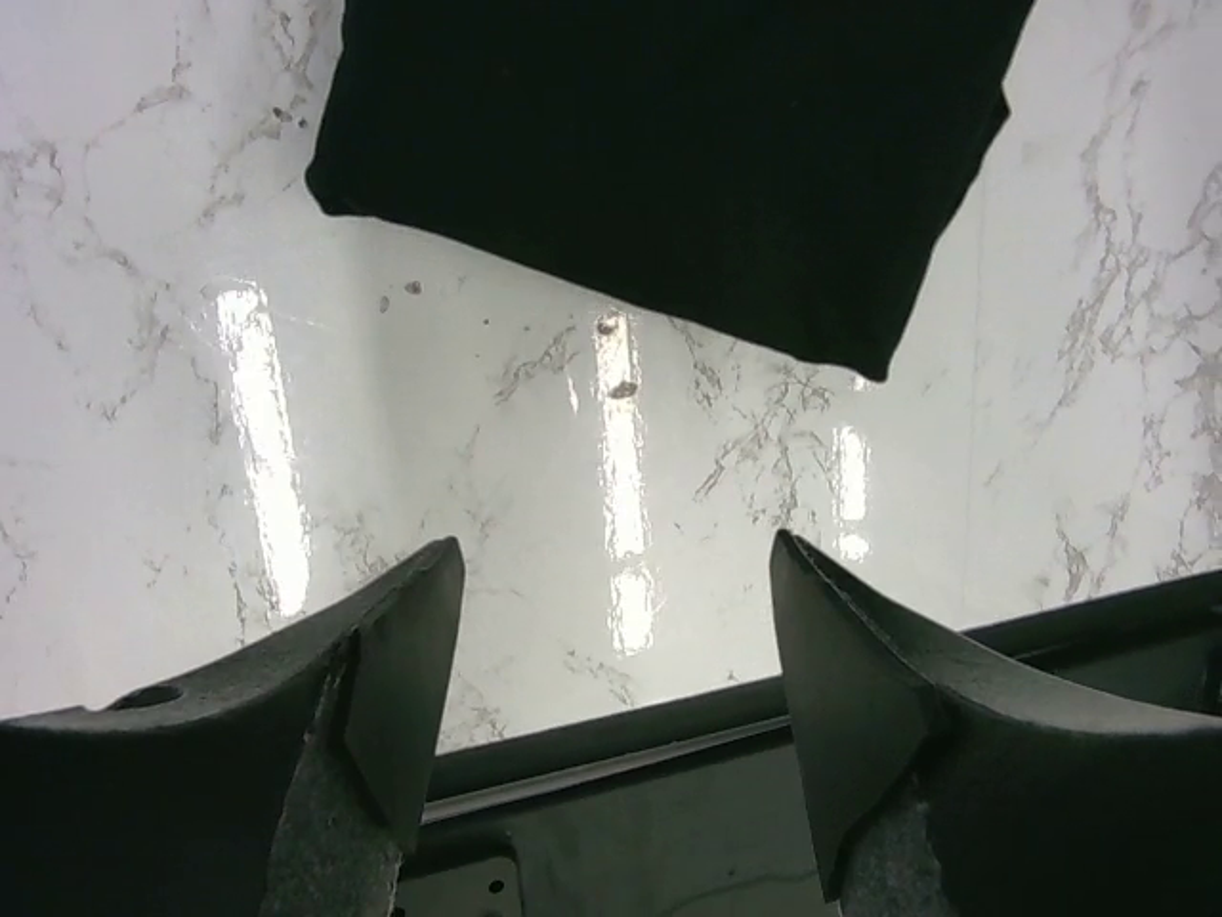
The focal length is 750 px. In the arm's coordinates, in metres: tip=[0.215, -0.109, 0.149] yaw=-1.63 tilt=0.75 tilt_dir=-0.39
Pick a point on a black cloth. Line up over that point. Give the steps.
Black cloth: pixel (739, 167)
Going straight down, the gripper lands at: (508, 448)
Gap right in the image ~ 0.086 m
Gap up in the image ~ 0.102 m
Image right, in the arm's axes = (cos(yaw), sin(yaw)) = (cos(-1.63), sin(-1.63)) = (-0.059, -0.998)
Image up, in the arm's axes = (-sin(yaw), cos(yaw)) = (0.998, -0.059)
Move = gap right * image right + gap up * image up = 0.086 * (-0.059, -0.998) + 0.102 * (0.998, -0.059) = (0.097, -0.092) m
Target = tip + move = (0.215, -0.109) + (0.097, -0.092) = (0.312, -0.201) m
Length of the move = sqrt(0.097**2 + (-0.092)**2) = 0.134 m
Lined up before the move (within 0.02 m)? 0.134 >= 0.02, so no
